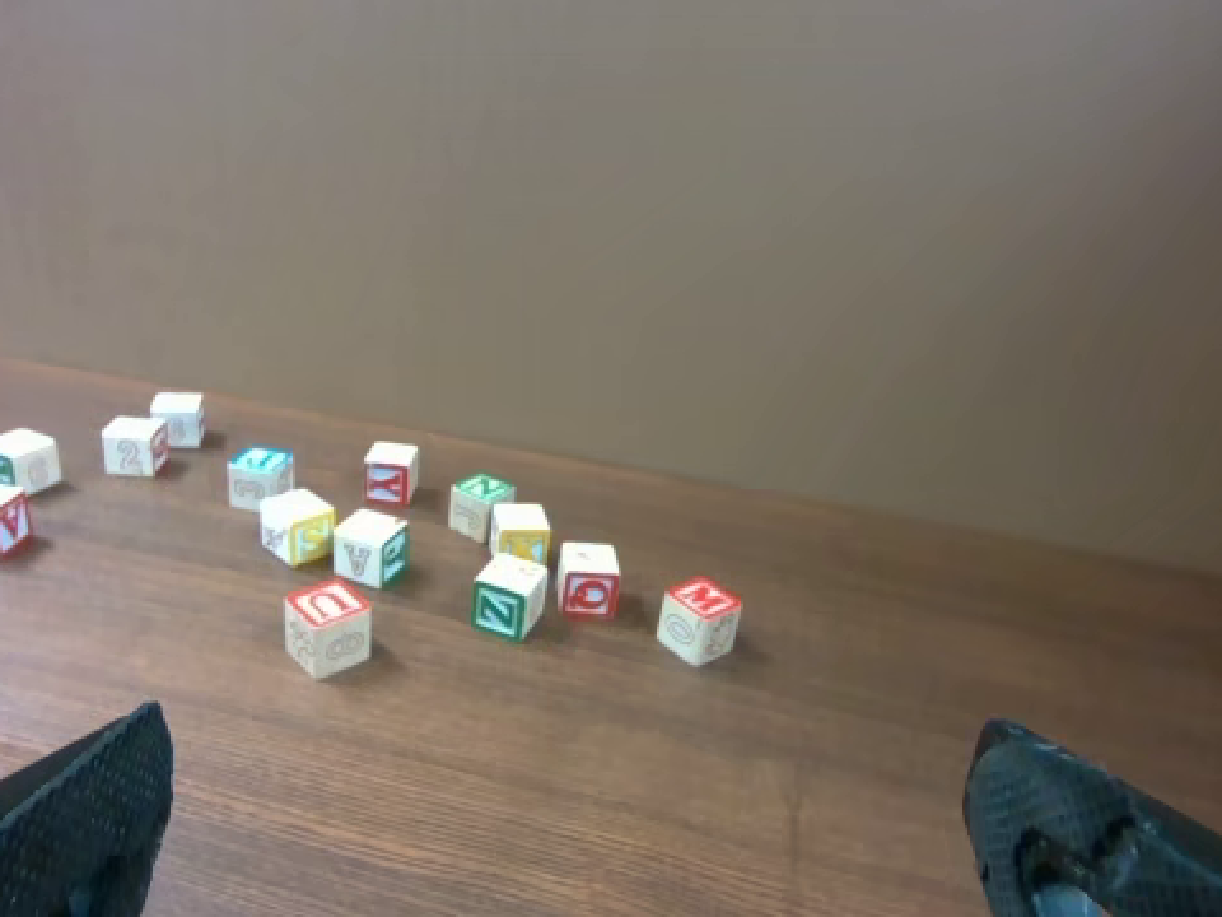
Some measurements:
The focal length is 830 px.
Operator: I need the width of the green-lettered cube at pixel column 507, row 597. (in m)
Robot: approx. 0.037 m
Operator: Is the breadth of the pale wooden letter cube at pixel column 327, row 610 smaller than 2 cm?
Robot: no
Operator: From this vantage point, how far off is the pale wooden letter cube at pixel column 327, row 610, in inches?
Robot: approx. 15.0 in
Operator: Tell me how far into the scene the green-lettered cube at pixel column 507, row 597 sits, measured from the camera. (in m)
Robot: approx. 0.421 m
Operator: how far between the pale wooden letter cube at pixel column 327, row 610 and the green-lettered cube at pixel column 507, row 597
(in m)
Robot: approx. 0.090 m
